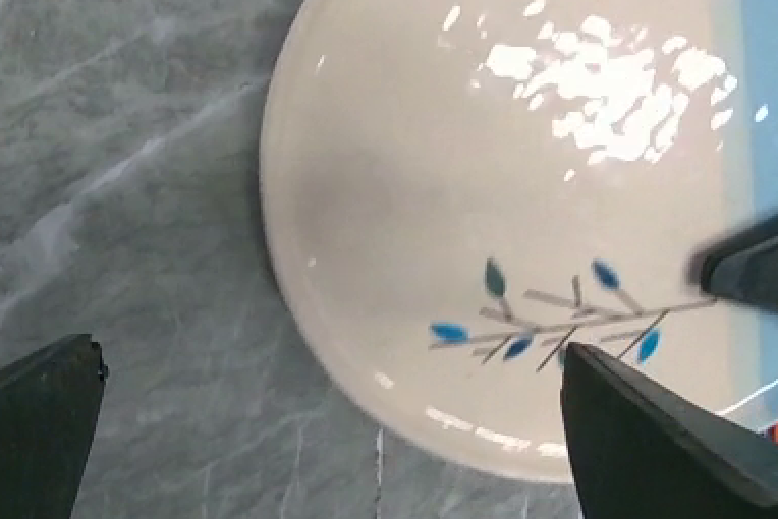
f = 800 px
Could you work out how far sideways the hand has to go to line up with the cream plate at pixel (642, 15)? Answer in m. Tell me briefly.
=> 0.083 m right, approximately.
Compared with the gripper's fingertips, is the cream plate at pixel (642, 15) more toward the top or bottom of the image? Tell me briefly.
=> The cream plate at pixel (642, 15) is closer to the top edge than the gripper's fingertips.
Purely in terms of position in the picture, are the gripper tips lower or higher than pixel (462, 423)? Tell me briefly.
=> In the picture, the gripper tips appear higher than pixel (462, 423).
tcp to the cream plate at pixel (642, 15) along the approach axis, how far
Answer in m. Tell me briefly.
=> Looks like 0.114 m.
